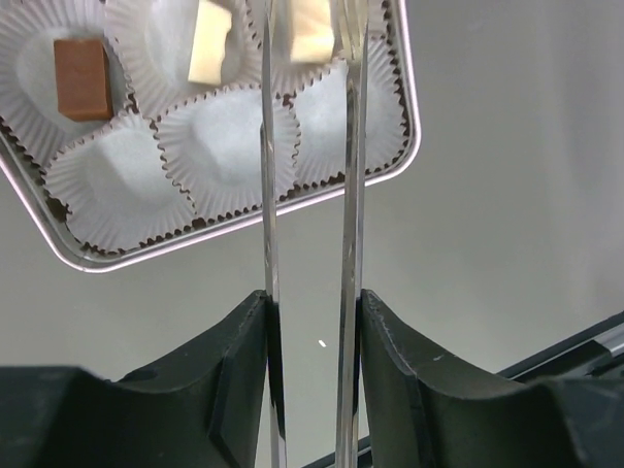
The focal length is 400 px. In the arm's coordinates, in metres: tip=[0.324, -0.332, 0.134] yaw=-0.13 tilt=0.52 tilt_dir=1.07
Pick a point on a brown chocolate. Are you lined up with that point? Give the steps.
Brown chocolate: at (81, 61)
Spot straight below the gripper: (279, 211)
Offset right in the picture ≈ -0.088 m
Offset up in the picture ≈ 0.086 m
Picture right, in the arm's axes = (cos(yaw), sin(yaw)) = (cos(-0.13), sin(-0.13)) = (0.992, -0.130)
Picture up, in the arm's axes = (-sin(yaw), cos(yaw)) = (0.130, 0.992)
Move = offset right × picture right + offset up × picture up = -0.088 × (0.992, -0.130) + 0.086 × (0.130, 0.992) = (-0.076, 0.097) m
New position = tip + move = (0.324, -0.332) + (-0.076, 0.097) = (0.248, -0.235) m
Distance to move = √((-0.076)² + 0.097²) = 0.123 m
Lined up (within 0.02 m)? 0.123 ≥ 0.02, so no
